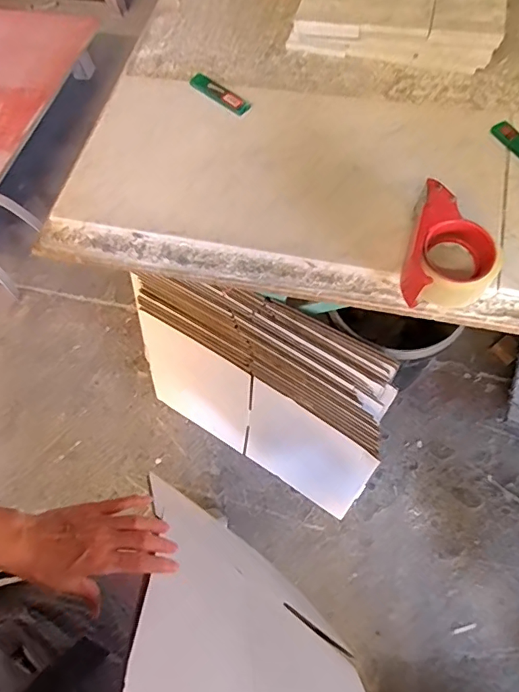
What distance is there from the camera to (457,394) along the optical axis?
1.32m

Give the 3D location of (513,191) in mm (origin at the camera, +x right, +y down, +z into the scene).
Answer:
(339, -205, 613)

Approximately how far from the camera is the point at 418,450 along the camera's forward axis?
4.135 feet

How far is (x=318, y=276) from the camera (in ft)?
1.95

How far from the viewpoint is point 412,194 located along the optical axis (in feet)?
2.08

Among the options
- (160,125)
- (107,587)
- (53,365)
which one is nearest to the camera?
(107,587)

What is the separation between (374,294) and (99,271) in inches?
49.88

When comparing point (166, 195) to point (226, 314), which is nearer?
point (166, 195)

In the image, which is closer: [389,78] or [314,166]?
[314,166]

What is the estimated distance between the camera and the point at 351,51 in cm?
76.1

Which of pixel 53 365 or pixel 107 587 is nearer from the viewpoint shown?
pixel 107 587

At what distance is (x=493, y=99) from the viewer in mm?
699

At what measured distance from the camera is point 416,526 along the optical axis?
46.21 inches

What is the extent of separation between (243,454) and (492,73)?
1.01m

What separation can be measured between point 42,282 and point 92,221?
1139 mm

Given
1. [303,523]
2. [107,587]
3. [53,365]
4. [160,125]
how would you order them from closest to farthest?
1. [107,587]
2. [160,125]
3. [303,523]
4. [53,365]

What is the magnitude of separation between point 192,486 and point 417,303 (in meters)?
0.92

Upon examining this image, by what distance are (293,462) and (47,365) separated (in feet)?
2.81

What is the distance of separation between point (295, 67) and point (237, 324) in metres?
0.51

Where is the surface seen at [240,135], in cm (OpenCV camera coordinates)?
(-2.9, -32.0, 70.1)

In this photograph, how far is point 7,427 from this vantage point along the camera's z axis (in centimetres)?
141.6

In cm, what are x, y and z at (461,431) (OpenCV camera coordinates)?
(55.6, 23.4, 126.6)

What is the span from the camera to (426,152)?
25.98 inches
